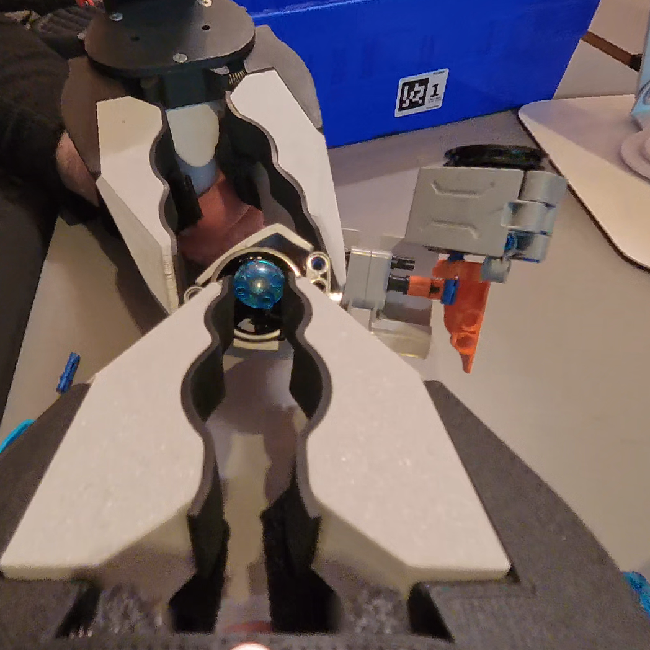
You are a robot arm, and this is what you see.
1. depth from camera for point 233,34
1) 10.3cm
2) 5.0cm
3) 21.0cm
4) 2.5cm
3
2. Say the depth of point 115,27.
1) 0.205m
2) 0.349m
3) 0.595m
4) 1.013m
1
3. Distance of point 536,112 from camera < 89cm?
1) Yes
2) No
1
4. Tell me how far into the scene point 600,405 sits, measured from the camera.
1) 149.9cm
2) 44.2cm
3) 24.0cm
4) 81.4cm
3
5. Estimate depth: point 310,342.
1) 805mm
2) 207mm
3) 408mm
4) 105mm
4
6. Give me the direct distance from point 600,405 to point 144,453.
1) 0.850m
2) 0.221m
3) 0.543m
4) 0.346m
2
